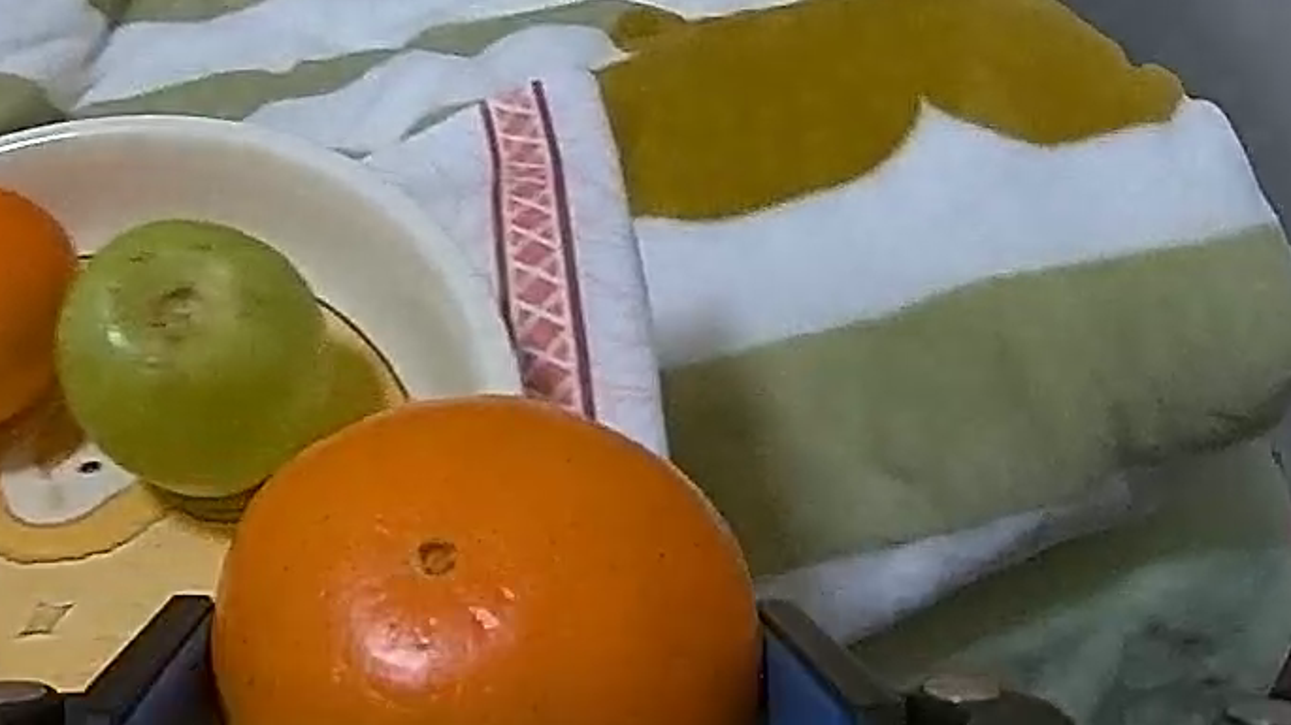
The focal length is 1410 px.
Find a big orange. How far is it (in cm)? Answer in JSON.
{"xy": [485, 661], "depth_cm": 11.2}
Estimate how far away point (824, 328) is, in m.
0.43
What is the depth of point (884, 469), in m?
0.43
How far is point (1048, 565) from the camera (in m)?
0.47
